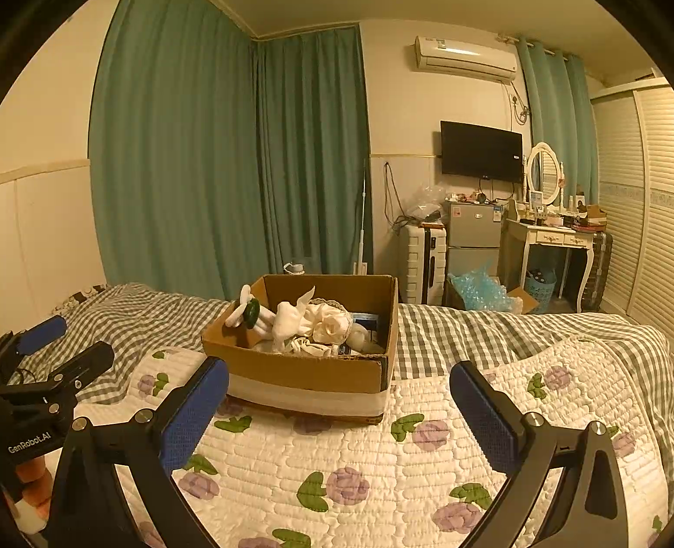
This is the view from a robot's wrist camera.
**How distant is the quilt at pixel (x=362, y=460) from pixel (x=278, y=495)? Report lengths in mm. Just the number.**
95

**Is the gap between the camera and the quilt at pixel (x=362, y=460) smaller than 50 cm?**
Yep.

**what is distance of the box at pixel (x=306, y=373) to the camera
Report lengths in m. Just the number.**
0.246

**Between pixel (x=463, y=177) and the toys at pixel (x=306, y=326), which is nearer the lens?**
toys at pixel (x=306, y=326)

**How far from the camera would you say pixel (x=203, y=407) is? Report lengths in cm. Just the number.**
7.8

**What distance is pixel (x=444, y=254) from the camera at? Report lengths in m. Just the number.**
1.618

